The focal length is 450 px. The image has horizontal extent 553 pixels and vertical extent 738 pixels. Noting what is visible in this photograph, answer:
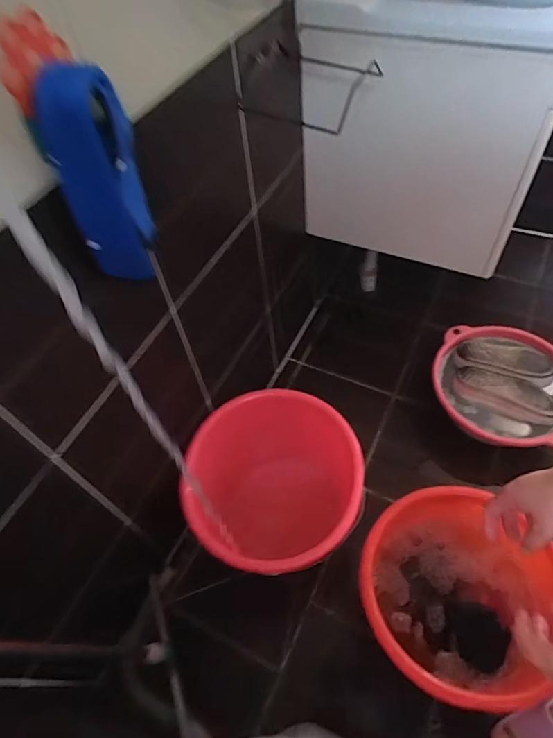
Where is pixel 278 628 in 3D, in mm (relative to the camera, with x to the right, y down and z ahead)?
(4, 614, 1064)

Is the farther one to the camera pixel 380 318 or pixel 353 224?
pixel 380 318

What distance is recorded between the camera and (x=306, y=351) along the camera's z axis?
1.534 m

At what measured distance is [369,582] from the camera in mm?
808

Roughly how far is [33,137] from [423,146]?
0.757 meters

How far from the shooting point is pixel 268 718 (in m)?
0.945

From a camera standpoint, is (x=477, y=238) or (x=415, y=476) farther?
(x=415, y=476)

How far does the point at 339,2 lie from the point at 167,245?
1.622 ft

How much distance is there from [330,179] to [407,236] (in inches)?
9.26

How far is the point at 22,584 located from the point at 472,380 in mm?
1089

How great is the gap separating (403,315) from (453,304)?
0.183m

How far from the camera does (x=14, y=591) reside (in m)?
0.769

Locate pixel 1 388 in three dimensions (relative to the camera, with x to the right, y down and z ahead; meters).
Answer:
(-0.313, 0.022, 0.509)

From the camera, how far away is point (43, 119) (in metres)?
0.438

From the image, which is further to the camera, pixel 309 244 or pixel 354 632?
pixel 309 244

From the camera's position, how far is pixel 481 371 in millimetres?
1185

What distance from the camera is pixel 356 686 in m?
0.996

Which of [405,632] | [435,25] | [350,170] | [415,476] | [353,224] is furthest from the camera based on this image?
[415,476]

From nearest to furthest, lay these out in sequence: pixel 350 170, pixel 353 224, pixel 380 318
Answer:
pixel 350 170 → pixel 353 224 → pixel 380 318

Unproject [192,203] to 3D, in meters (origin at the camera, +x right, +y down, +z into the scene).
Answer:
(-0.161, -0.315, 0.856)

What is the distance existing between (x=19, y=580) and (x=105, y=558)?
0.169 m

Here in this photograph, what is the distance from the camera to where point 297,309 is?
147.3 cm

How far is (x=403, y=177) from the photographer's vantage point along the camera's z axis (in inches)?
38.88
